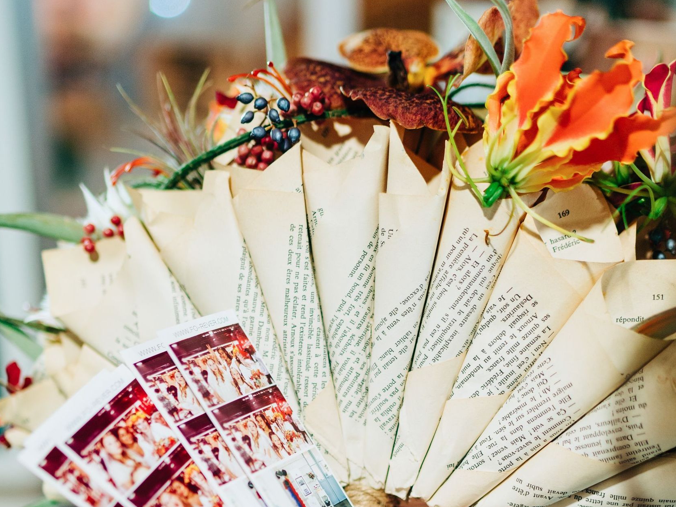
The printed book page at pixel 574,371 lies at roughly 10.8 inches from the camera.
At its longest, the rolled book page cone at pixel 399,290 measures roughly 6.8 inches.
